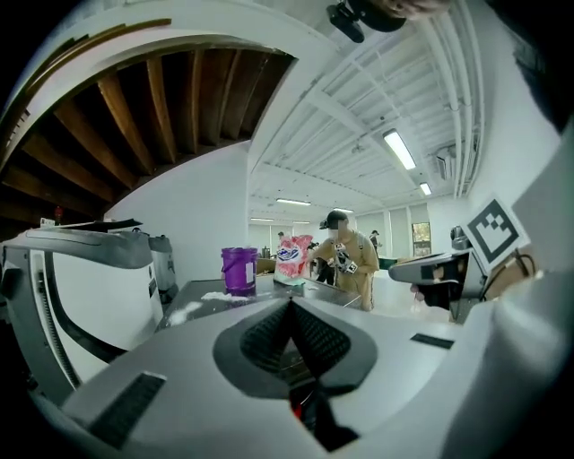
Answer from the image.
Q: How far is the point at <165, 203> from me, looking through this camera? [feet] A rough figure will do.
A: That's 4 ft.
Q: How far into the scene is the point at <338, 174>, counting from the camera? [feet] A rough figure will do.
A: The point at <338, 174> sits about 9 ft away.
Q: Estimate the distance between the camera and the point at <381, 166>. [feet] A rough figure will do.
A: Looks like 7 ft.
Q: Quick sanity check: the point at <343, 168> more than 20 ft out from the camera? True or false?
A: False.
Q: Tell me the distance between the point at <338, 174> and the point at <357, 181>. [feet] A rough figure will do.
A: roughly 2 ft
Q: The point at <296, 130> closer than the point at <357, 181>? True or false?
A: True.
Q: For this image, determine the depth of the point at <355, 218>. [feet] A rough figure will do.
A: Somewhere near 18 ft.
